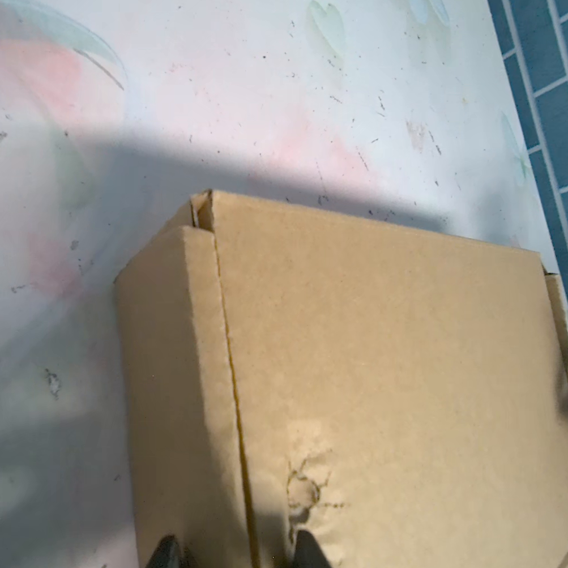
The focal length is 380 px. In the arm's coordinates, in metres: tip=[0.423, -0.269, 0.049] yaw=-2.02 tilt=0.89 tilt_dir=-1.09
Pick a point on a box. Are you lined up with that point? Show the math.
Box: pixel (346, 358)
Spot straight below the gripper: (228, 550)
Offset right in the picture ≈ 0.042 m
Offset up in the picture ≈ 0.047 m
Picture right, in the arm's axes = (cos(yaw), sin(yaw)) = (cos(-2.02), sin(-2.02)) = (-0.434, -0.901)
Picture up, in the arm's axes = (-sin(yaw), cos(yaw)) = (0.901, -0.434)
Move = offset right × picture right + offset up × picture up = 0.042 × (-0.434, -0.901) + 0.047 × (0.901, -0.434) = (0.024, -0.058) m
Target = tip + move = (0.423, -0.269) + (0.024, -0.058) = (0.447, -0.327) m
Length of the move = √(0.024² + (-0.058)²) = 0.063 m
Lined up (within 0.02 m)? 0.063 ≥ 0.02, so no
